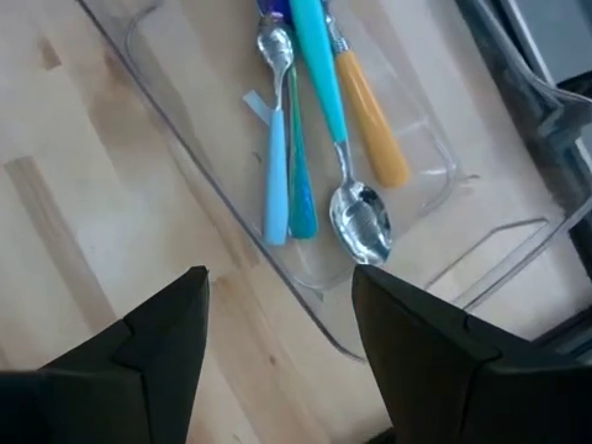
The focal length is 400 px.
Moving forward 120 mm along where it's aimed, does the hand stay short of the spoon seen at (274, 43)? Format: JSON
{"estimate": true}
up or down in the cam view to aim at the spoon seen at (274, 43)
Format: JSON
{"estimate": "up"}
